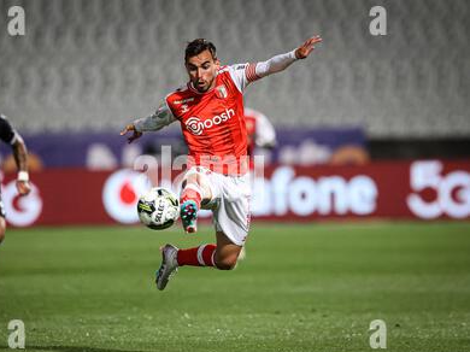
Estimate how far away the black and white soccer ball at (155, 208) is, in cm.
1391.4
